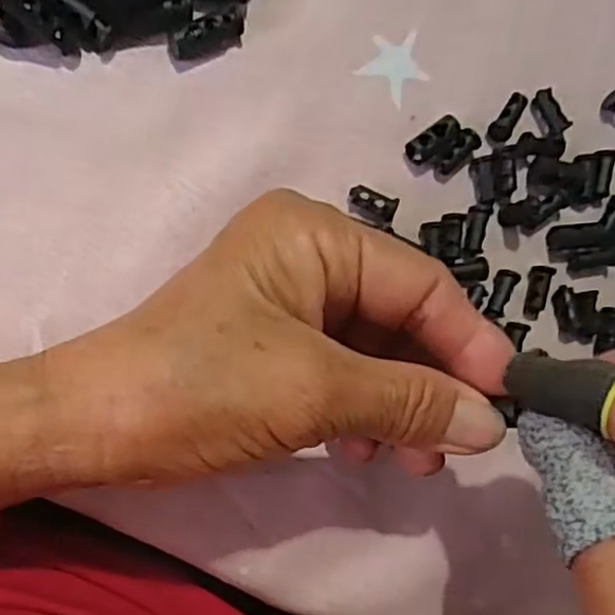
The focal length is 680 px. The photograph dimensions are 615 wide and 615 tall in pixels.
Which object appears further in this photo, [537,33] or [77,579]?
[537,33]

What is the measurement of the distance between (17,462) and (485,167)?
18.8 cm

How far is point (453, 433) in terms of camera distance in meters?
0.190

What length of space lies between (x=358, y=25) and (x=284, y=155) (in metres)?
0.052

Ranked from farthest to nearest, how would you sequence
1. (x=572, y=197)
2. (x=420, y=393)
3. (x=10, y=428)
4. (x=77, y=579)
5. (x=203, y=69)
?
1. (x=572, y=197)
2. (x=203, y=69)
3. (x=77, y=579)
4. (x=420, y=393)
5. (x=10, y=428)

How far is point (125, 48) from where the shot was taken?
0.235 metres

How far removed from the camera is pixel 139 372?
15.9cm

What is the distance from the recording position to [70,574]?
211mm

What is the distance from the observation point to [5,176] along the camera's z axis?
219mm

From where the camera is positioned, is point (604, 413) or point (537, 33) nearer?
point (604, 413)

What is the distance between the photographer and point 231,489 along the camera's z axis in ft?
0.735

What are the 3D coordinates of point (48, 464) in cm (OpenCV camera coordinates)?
(-6.5, 3.9, 16.2)

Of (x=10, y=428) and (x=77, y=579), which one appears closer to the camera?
(x=10, y=428)

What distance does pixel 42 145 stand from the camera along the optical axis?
0.733ft

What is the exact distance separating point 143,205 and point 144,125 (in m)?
0.026

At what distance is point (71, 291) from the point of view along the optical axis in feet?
0.722

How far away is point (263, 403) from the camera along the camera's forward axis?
162 mm

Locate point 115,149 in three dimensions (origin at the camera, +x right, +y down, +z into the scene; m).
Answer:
(-0.063, -0.050, 0.229)

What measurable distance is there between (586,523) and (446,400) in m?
0.046

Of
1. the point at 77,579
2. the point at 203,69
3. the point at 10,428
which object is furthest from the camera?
the point at 203,69

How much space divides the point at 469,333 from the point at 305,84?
110mm

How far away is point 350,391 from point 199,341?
40 mm

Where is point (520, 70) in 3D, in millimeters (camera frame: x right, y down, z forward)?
(74, -82, 273)
